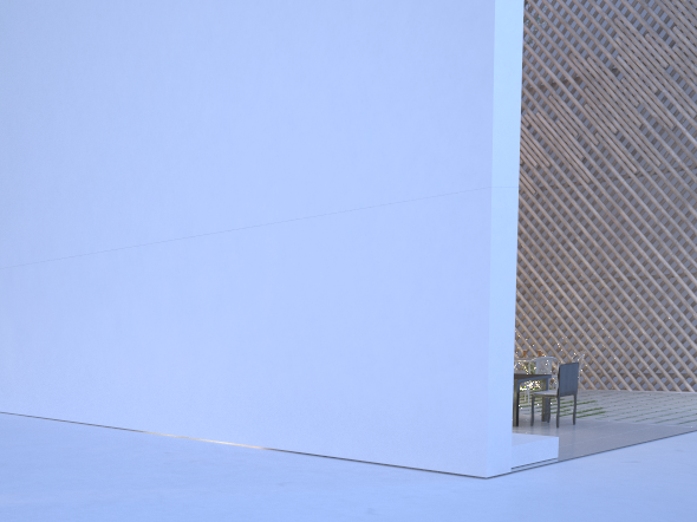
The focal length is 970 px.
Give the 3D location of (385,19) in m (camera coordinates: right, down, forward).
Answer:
(0.17, -1.10, 5.82)

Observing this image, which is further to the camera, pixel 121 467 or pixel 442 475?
pixel 121 467

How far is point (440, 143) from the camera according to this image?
5.52 metres

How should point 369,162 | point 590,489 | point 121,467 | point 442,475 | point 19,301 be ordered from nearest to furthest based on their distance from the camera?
1. point 590,489
2. point 442,475
3. point 369,162
4. point 121,467
5. point 19,301

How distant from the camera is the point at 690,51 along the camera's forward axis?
8.85 m

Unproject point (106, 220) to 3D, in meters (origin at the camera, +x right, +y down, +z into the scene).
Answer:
(-1.88, -0.32, 8.25)

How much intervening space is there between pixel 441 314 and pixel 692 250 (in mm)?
3990

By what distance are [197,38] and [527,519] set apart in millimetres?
4114

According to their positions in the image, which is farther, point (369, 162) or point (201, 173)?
point (201, 173)

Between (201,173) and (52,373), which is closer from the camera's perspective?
(201,173)

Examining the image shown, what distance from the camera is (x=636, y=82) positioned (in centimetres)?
915

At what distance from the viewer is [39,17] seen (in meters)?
8.84

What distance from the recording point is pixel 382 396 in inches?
230

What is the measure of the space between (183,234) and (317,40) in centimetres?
176

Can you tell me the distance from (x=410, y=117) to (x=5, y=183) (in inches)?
207

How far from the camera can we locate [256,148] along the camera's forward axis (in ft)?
22.0

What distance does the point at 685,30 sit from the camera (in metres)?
8.88

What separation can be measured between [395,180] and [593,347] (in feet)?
13.6

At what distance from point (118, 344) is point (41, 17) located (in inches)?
98.3

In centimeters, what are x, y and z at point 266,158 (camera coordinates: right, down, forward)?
(-50, -57, 663)

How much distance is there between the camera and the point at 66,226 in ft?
28.9

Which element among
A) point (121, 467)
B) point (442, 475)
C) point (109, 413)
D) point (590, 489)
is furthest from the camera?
point (109, 413)

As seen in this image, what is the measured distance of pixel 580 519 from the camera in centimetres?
421
